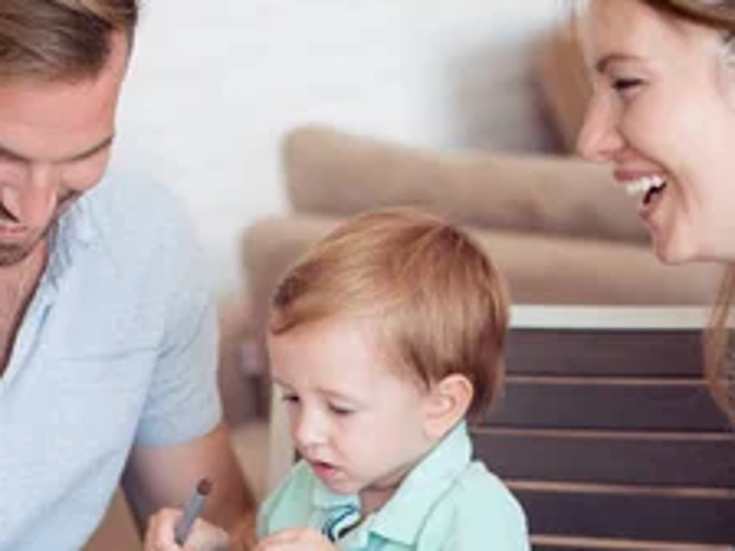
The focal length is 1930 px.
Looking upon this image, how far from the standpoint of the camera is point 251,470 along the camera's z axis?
3.28 metres

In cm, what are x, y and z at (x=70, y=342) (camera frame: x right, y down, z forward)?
(-30, 7, 198)

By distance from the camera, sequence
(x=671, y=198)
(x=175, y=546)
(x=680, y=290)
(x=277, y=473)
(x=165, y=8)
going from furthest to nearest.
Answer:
(x=165, y=8)
(x=680, y=290)
(x=277, y=473)
(x=175, y=546)
(x=671, y=198)

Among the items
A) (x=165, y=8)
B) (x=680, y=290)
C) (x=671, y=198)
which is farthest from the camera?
(x=165, y=8)

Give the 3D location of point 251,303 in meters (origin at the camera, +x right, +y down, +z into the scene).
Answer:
(-0.22, 0.05, 3.64)

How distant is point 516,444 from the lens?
2147 mm

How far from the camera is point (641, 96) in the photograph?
147cm

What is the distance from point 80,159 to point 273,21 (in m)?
2.25

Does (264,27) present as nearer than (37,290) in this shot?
No

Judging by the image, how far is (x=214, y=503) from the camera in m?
2.15

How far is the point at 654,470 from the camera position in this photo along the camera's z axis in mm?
2071

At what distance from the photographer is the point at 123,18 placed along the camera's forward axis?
5.84 ft

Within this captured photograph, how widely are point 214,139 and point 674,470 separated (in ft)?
6.66

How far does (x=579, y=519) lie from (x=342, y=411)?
43 centimetres

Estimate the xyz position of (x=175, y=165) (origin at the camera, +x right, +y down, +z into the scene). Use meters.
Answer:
(-0.38, -0.22, 3.86)

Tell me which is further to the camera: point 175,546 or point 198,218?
point 198,218

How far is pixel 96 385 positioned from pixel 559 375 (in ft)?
1.65

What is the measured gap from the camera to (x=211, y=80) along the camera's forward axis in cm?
390

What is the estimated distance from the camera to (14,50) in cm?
170

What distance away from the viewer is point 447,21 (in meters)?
4.55

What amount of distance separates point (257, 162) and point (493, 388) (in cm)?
215

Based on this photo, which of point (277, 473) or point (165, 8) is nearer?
point (277, 473)

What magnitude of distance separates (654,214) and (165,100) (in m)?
2.41
